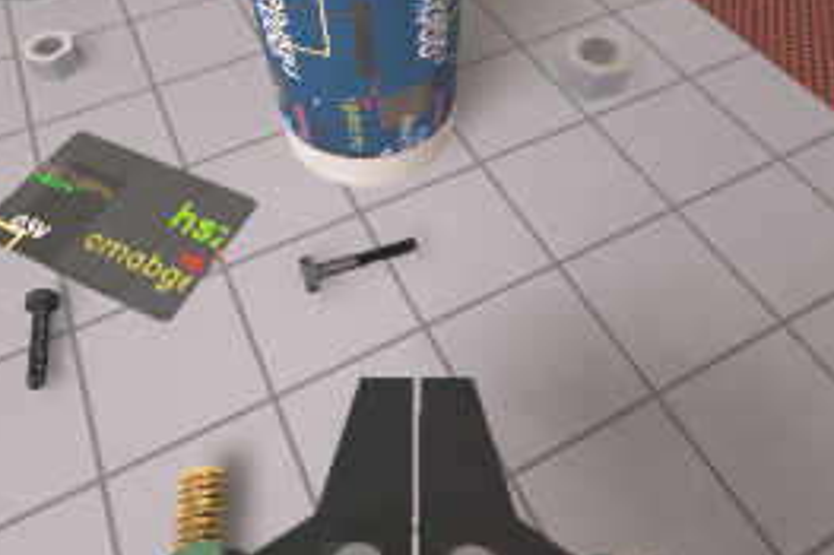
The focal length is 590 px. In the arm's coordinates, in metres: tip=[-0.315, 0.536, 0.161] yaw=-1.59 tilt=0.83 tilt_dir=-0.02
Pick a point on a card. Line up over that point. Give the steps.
Card: at (118, 223)
Going straight down, the gripper lands at: (417, 500)
Gap right in the image ≈ -0.107 m
Gap up in the image ≈ 0.089 m
Image right, in the arm's axes = (cos(yaw), sin(yaw)) = (cos(-1.59), sin(-1.59)) = (-0.019, -1.000)
Image up, in the arm's axes = (-sin(yaw), cos(yaw)) = (1.000, -0.019)
Move = gap right × image right + gap up × image up = -0.107 × (-0.019, -1.000) + 0.089 × (1.000, -0.019) = (0.091, 0.105) m
Target = tip + move = (-0.315, 0.536) + (0.091, 0.105) = (-0.224, 0.641) m
Distance to move = √(0.091² + 0.105²) = 0.139 m
Lined up to begin with (within 0.02 m)? 0.139 ≥ 0.02, so no
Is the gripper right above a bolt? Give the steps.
Bolt: at (350, 264)
Going straight down, the gripper lands at: (417, 500)
Gap right in the image ≈ -0.021 m
Gap up in the image ≈ 0.069 m
Image right, in the arm's axes = (cos(yaw), sin(yaw)) = (cos(-1.59), sin(-1.59)) = (-0.019, -1.000)
Image up, in the arm's axes = (-sin(yaw), cos(yaw)) = (1.000, -0.019)
Move = gap right × image right + gap up × image up = -0.021 × (-0.019, -1.000) + 0.069 × (1.000, -0.019) = (0.069, 0.020) m
Target = tip + move = (-0.315, 0.536) + (0.069, 0.020) = (-0.246, 0.556) m
Distance to move = √(0.069² + 0.020²) = 0.072 m
Lined up (within 0.02 m)? 0.072 ≥ 0.02, so no
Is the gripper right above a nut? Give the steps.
Nut: at (591, 77)
Going straight down, the gripper lands at: (417, 500)
Gap right in the image ≈ 0.067 m
Gap up in the image ≈ 0.152 m
Image right, in the arm's axes = (cos(yaw), sin(yaw)) = (cos(-1.59), sin(-1.59)) = (-0.019, -1.000)
Image up, in the arm's axes = (-sin(yaw), cos(yaw)) = (1.000, -0.019)
Move = gap right × image right + gap up × image up = 0.067 × (-0.019, -1.000) + 0.152 × (1.000, -0.019) = (0.151, -0.070) m
Target = tip + move = (-0.315, 0.536) + (0.151, -0.070) = (-0.164, 0.466) m
Distance to move = √(0.151² + (-0.070)²) = 0.166 m
Lined up (within 0.02 m)? 0.166 ≥ 0.02, so no
